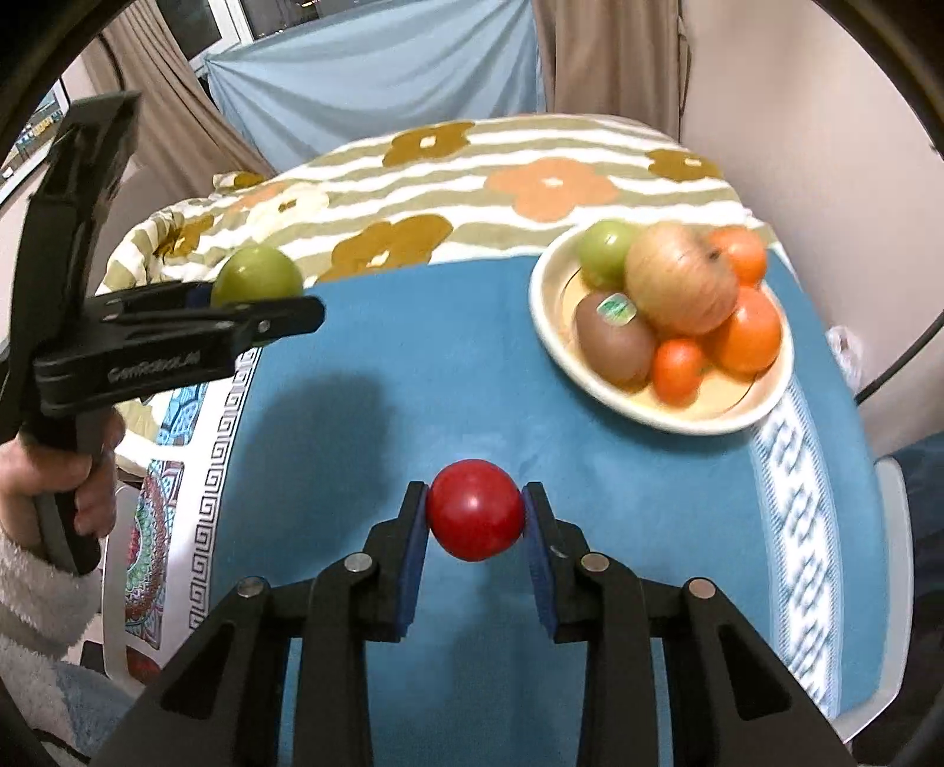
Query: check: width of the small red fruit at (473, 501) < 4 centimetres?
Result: Yes
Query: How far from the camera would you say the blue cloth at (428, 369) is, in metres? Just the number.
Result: 0.258
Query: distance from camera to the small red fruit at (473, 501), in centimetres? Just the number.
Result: 10.4
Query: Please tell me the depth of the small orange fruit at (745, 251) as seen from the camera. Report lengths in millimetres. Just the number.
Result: 186
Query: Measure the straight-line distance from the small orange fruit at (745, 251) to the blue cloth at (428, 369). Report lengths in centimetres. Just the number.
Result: 25.2
